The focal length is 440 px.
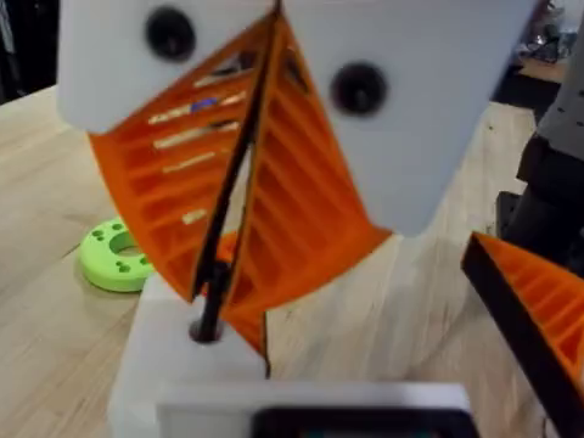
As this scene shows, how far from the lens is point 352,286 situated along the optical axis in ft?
1.366

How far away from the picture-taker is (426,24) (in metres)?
0.096

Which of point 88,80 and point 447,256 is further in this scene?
point 447,256

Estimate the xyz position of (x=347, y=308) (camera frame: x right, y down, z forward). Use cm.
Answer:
(4.8, 7.9, 39.2)

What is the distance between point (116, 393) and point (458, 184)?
0.570 meters

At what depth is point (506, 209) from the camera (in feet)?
1.785

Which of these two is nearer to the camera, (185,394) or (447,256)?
(185,394)

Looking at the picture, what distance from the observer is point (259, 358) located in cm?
12.7

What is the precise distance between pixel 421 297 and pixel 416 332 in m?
0.045

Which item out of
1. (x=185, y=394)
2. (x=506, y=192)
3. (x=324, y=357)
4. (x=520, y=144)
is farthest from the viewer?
(x=520, y=144)

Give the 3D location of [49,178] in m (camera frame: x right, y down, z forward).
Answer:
(-0.280, -0.047, 0.494)

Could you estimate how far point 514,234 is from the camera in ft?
1.572

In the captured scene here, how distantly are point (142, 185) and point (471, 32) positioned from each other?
0.096m

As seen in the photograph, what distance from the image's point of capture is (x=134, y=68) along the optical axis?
0.108 m

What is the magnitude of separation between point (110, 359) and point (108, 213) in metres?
0.187

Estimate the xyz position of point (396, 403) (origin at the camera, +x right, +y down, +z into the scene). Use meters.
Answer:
(0.023, 0.042, 0.102)

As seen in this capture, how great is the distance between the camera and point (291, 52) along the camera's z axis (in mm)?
110

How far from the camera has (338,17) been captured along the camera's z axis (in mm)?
98

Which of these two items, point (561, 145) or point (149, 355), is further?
point (561, 145)

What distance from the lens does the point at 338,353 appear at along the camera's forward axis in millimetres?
352

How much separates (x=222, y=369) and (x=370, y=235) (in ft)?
0.182

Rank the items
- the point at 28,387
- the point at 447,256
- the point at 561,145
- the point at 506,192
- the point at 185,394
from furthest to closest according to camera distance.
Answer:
the point at 506,192, the point at 447,256, the point at 561,145, the point at 28,387, the point at 185,394

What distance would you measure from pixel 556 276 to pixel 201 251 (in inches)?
5.39
